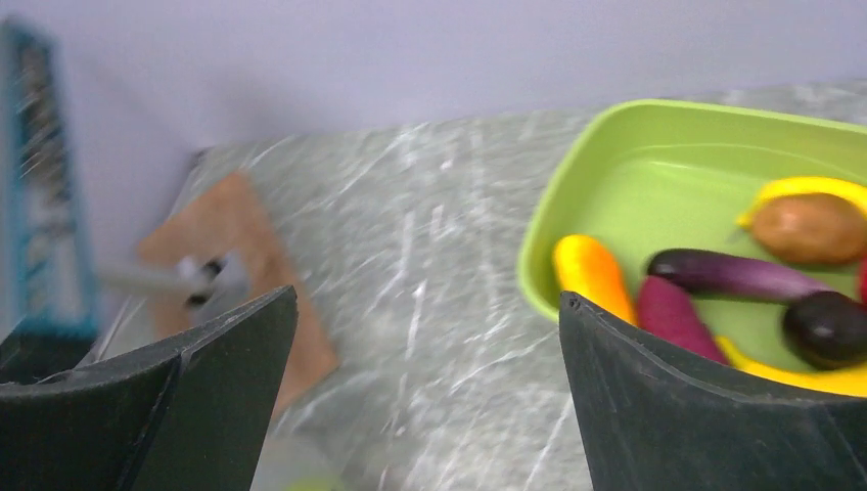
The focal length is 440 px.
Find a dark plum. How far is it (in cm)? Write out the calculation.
Position in the image: (828, 327)
Edges: (824, 292), (824, 368)
Apparent size = 368 - 292 = 76 px
Actual size: about 6.2 cm
Distance = focal length * actual size / apparent size = 440 * 6.2 / 76 = 35.9 cm
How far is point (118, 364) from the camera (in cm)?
8.4
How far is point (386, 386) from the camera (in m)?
0.50
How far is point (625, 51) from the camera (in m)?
0.53
